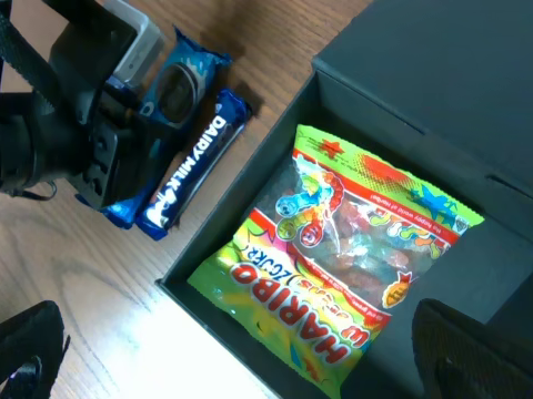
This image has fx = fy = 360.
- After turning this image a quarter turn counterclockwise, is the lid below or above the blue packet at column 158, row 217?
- Above.
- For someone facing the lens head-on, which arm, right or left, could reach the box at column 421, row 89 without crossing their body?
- Left.
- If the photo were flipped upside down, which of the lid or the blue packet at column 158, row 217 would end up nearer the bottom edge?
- The lid.
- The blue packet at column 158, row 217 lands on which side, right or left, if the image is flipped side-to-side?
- Right.
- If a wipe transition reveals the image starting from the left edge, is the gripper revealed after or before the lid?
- Before.
